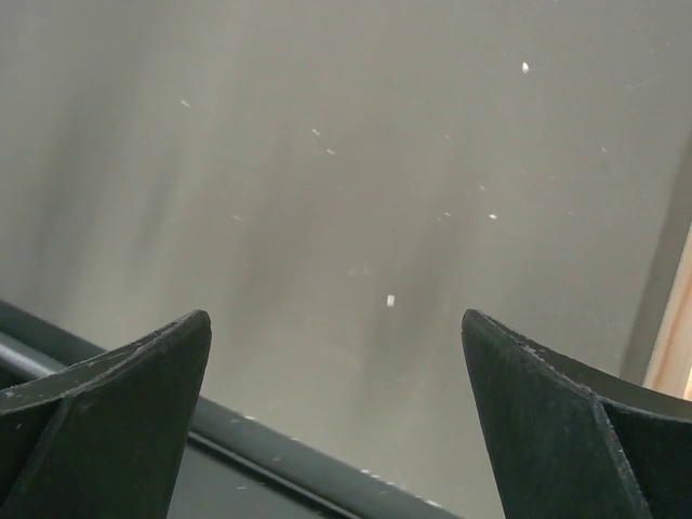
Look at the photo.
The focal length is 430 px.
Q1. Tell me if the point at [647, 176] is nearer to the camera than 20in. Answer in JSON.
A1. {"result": true}

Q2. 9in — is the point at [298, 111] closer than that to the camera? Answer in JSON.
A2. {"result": false}

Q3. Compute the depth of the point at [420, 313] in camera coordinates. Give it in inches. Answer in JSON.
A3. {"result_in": 11.5}

